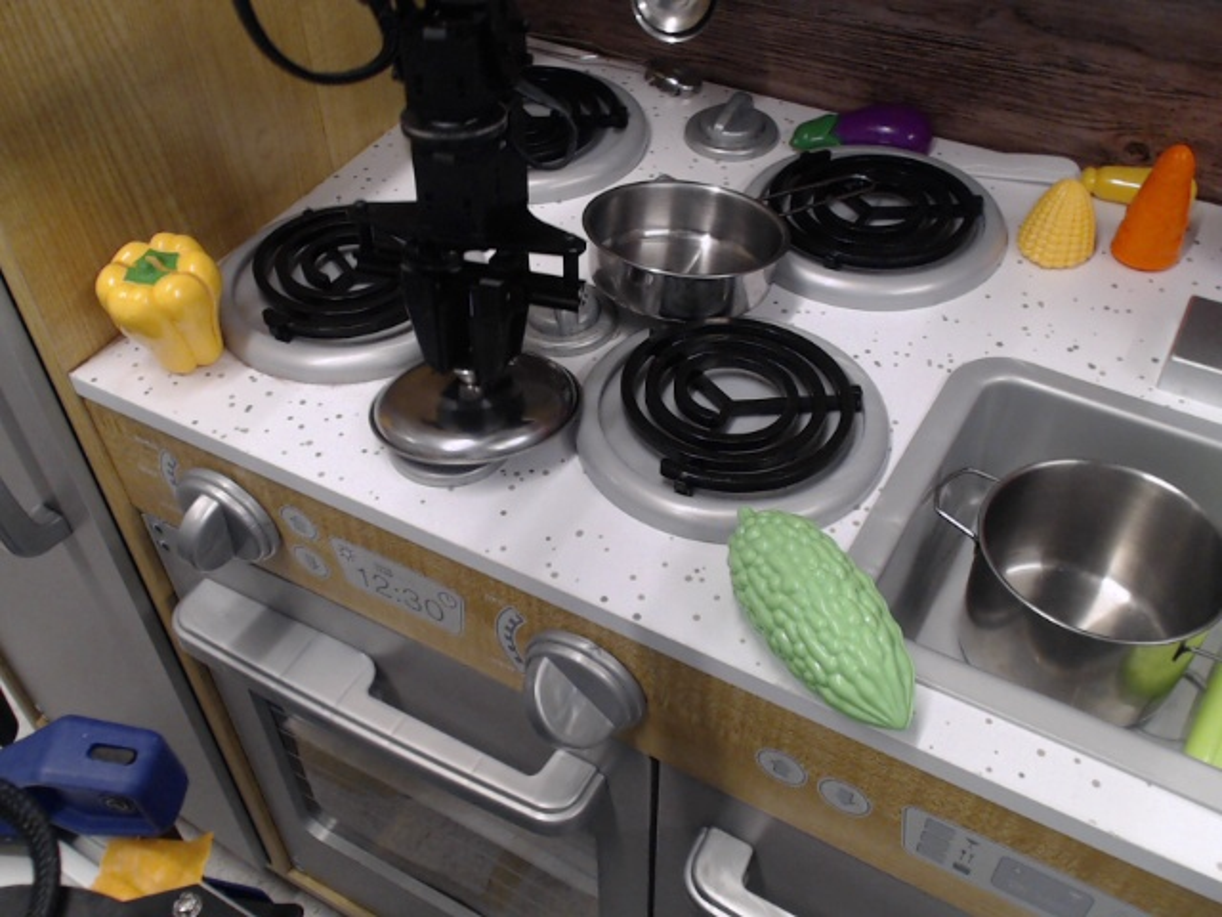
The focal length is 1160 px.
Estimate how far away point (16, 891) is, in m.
0.256
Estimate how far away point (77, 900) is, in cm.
25.4
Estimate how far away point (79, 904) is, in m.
0.254
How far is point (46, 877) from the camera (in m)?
0.258
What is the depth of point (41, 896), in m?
0.255
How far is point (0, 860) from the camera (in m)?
0.261
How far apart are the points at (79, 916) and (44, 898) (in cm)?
1.0
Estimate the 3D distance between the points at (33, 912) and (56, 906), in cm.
0.5
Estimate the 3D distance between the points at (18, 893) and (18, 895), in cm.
0.0
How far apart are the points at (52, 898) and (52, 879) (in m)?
0.005
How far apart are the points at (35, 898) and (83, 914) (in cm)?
1.2
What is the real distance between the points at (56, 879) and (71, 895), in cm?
0.6
